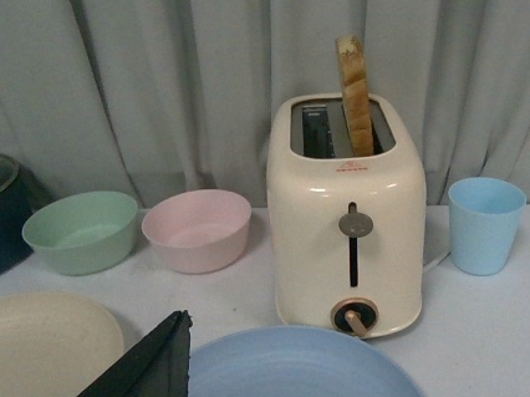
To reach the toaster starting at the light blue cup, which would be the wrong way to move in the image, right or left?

Right.

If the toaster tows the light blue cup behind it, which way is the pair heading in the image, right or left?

Left.

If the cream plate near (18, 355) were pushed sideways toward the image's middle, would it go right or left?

Right.

